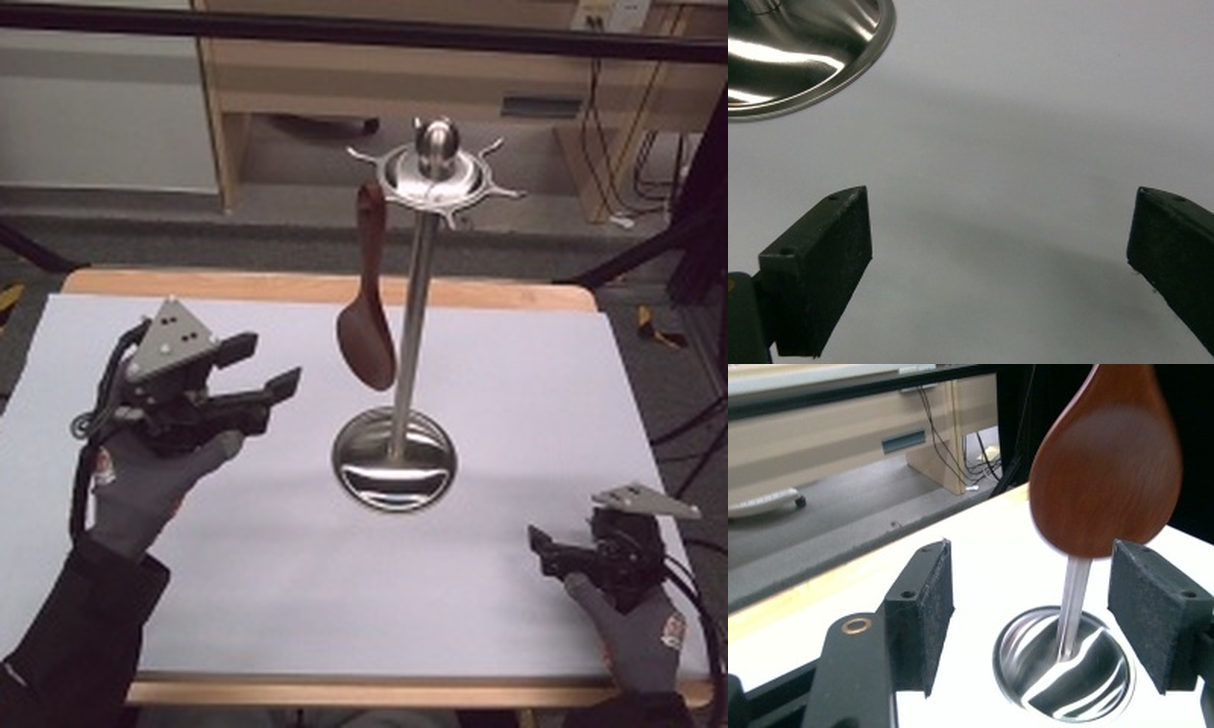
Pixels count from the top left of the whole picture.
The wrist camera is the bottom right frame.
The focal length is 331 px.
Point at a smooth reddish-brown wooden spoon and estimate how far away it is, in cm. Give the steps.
Location: (1105, 459)
Opposite edges: (1032, 463), (1182, 463)
Size in pixels = 1182 - 1032 = 150 px
Real size: about 8.4 cm
Distance from the camera = focal length * real size / size in pixels = 331 * 8.4 / 150 = 18.5 cm
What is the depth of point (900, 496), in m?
2.084
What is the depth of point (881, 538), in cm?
173.4
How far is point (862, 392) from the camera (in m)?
1.065
